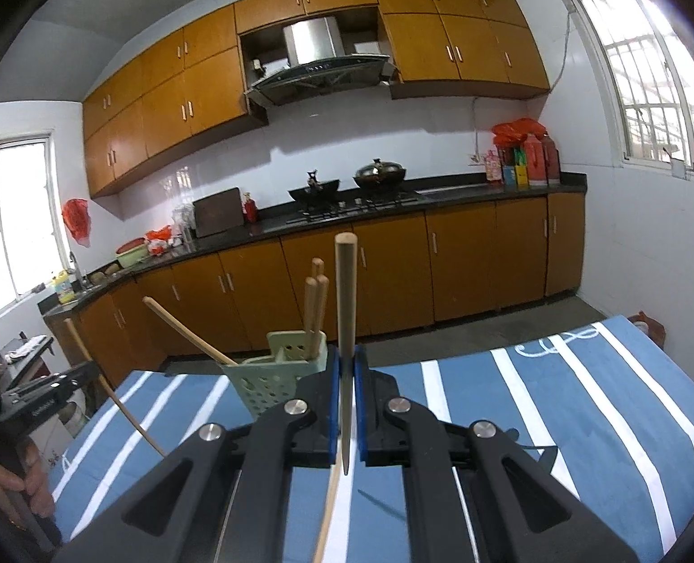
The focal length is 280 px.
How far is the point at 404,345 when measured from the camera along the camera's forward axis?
5.099 feet

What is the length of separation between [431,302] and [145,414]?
4.799 feet

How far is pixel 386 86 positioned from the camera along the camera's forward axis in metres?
1.597

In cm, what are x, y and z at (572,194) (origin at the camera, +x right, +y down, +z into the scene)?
(143.1, -56.3, 125.0)

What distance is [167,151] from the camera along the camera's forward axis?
1468 mm

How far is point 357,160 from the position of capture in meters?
1.801

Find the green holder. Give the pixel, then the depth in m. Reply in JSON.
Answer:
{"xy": [275, 374], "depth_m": 0.306}

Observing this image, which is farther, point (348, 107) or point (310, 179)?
point (348, 107)

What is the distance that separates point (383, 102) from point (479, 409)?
195.6 cm

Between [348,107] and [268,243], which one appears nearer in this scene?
[268,243]

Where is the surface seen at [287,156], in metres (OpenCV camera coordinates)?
(-0.422, -0.892, 1.800)

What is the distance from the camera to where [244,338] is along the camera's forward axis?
1.663 m

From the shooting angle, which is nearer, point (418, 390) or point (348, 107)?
point (418, 390)

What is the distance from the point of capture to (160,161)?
1.605 meters

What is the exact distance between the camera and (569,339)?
0.402 metres

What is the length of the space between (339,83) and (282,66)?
516mm

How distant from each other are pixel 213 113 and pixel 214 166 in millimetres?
538

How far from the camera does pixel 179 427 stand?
0.380 metres
